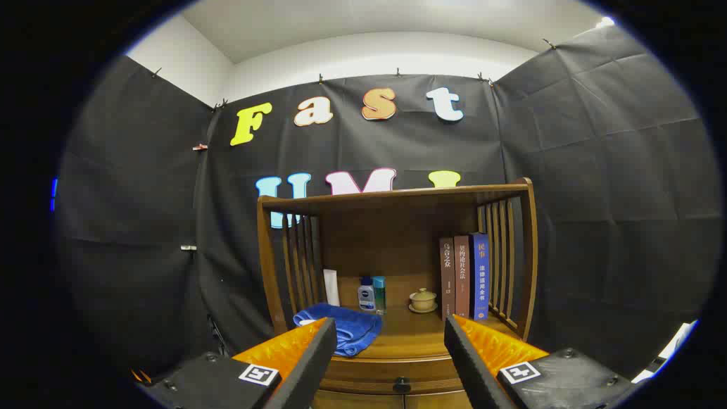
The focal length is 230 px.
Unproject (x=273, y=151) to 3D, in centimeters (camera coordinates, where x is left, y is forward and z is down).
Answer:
(50.7, 119.4, -34.3)

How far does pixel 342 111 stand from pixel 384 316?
116.0 cm

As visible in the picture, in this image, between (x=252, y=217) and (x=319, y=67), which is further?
(x=319, y=67)

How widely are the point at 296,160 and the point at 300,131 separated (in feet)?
0.68

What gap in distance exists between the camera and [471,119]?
1.11 meters

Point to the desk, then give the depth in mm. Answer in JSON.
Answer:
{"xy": [421, 338], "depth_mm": 437}

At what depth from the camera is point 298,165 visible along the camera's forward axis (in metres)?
1.17

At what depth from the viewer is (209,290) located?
105.4 centimetres

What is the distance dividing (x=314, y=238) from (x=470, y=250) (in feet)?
1.58

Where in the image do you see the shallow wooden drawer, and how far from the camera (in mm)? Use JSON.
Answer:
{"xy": [395, 371], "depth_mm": 340}

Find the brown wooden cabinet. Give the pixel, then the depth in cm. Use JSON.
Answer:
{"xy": [400, 312], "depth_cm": 62.1}

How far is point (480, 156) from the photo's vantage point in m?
1.07

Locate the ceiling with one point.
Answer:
(387, 3)

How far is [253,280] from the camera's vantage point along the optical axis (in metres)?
1.11

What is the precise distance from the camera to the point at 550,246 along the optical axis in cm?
74.3

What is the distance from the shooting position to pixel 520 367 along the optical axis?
0.161ft

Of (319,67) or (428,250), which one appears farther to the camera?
(319,67)

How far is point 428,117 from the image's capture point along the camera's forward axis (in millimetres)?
1141

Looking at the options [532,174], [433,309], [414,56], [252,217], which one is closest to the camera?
[433,309]

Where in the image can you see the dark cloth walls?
(605, 193)

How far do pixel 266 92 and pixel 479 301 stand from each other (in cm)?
171.8

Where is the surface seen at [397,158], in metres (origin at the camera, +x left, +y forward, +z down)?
(-0.165, 1.110, -0.261)
